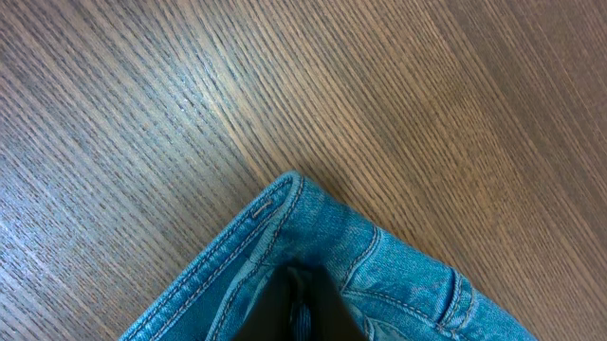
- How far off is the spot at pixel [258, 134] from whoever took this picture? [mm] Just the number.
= 116
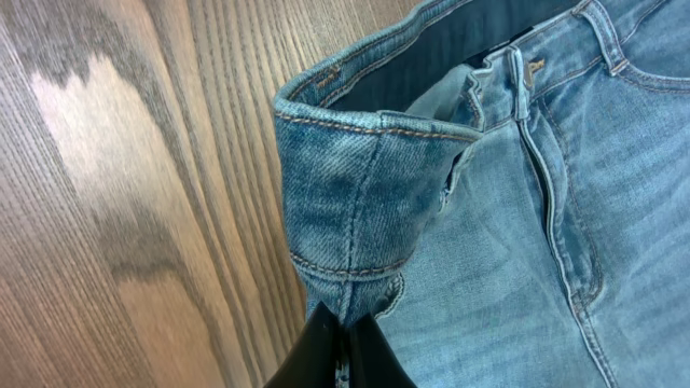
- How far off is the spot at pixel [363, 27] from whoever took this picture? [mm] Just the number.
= 209
